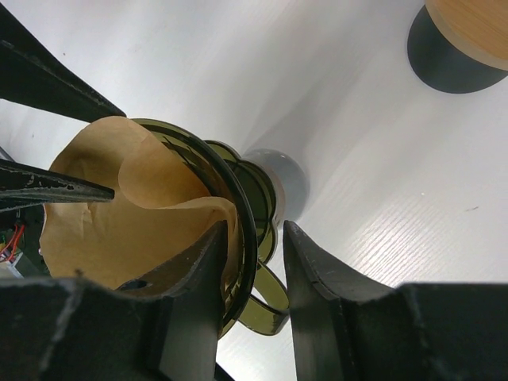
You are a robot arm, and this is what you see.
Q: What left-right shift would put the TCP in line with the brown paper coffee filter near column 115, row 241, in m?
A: left: 0.067
